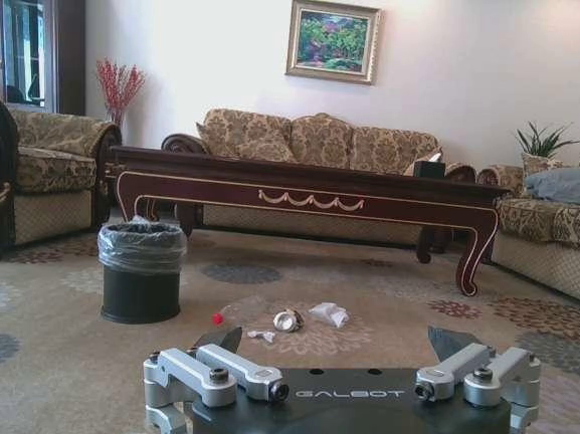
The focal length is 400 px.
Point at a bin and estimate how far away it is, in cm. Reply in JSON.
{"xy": [142, 272], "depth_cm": 110.3}
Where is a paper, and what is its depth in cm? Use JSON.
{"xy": [329, 314], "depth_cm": 128.5}
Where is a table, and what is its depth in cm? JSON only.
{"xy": [303, 181], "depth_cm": 169.1}
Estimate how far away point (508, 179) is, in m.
2.54
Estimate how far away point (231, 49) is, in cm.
354.3
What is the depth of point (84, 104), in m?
3.56
